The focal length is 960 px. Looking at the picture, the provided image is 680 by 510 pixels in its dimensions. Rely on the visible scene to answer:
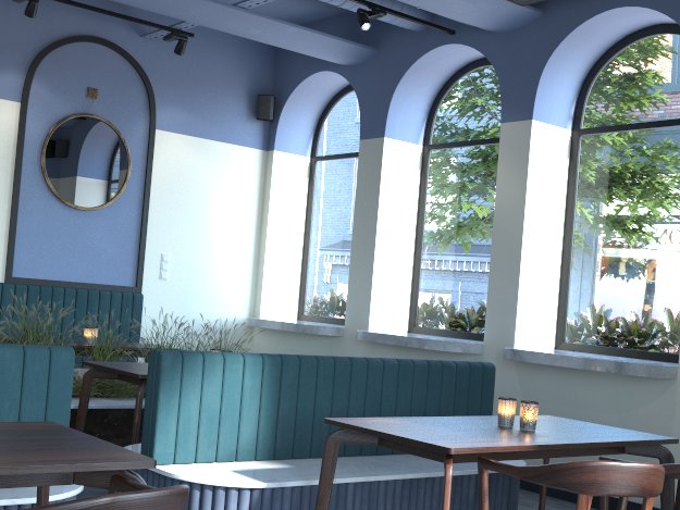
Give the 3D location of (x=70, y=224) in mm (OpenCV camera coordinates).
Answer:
(-2368, -268, 8362)

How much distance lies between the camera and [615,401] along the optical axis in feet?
21.2

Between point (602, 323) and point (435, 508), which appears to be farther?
point (602, 323)

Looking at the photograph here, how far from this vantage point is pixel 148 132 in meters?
8.86

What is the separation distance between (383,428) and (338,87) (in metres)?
6.38

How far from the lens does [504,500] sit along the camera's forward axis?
16.4ft

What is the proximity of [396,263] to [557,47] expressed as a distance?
239cm

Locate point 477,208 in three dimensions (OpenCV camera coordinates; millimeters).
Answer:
(1148, -392, 8200)

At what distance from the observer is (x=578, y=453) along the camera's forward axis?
4.06 metres

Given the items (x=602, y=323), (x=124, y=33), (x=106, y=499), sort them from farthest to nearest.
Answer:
(x=124, y=33) > (x=602, y=323) > (x=106, y=499)

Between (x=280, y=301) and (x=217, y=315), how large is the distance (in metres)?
0.71

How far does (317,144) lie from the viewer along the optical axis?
9909mm

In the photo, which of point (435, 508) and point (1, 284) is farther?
point (1, 284)

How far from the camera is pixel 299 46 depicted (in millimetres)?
8318

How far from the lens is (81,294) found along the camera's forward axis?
835 centimetres

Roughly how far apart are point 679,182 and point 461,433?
3.76m

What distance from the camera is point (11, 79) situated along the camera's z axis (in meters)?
8.00

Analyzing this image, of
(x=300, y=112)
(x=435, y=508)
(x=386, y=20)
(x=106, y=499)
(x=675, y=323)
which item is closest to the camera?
(x=106, y=499)

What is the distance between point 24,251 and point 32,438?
5.66 metres

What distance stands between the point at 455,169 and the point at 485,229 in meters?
0.66

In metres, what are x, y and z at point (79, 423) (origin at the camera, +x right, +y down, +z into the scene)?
(-1.52, 0.98, 5.54)

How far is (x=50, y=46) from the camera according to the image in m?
8.20

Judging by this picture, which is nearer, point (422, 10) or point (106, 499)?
point (106, 499)
